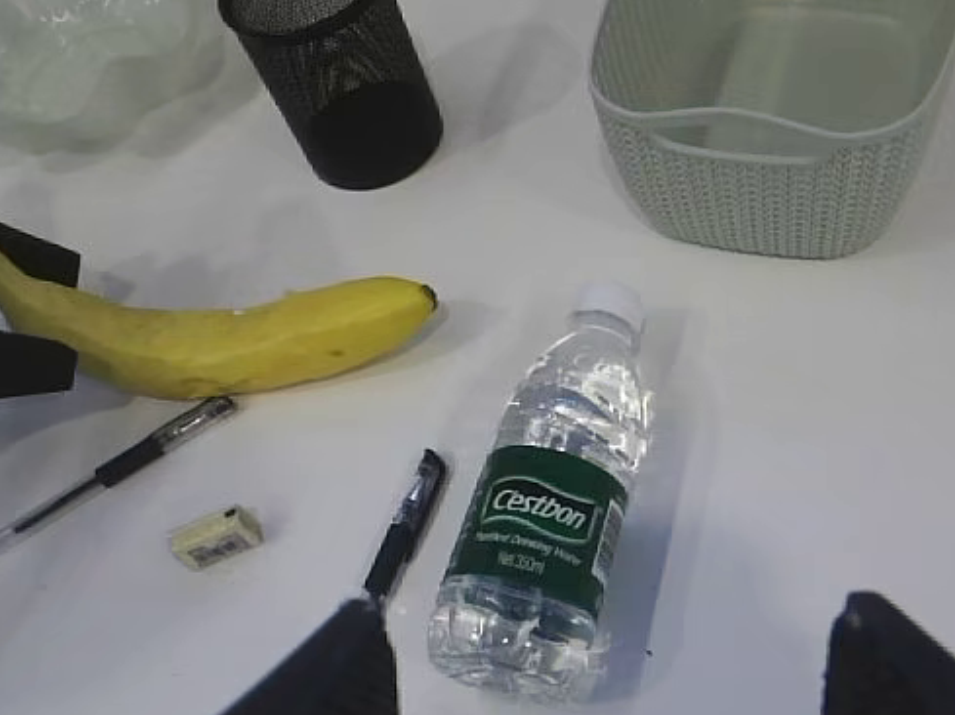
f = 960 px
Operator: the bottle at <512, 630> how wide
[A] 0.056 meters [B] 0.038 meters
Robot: [A] 0.056 meters
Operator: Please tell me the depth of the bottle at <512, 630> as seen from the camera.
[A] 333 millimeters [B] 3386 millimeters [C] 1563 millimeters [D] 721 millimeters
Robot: [A] 333 millimeters
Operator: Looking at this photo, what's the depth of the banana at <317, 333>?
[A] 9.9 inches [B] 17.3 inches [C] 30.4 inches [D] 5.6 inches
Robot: [B] 17.3 inches
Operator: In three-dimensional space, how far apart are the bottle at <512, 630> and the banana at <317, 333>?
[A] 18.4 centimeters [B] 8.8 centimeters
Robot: [A] 18.4 centimeters
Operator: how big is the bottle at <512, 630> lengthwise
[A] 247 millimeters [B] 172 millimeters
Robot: [B] 172 millimeters
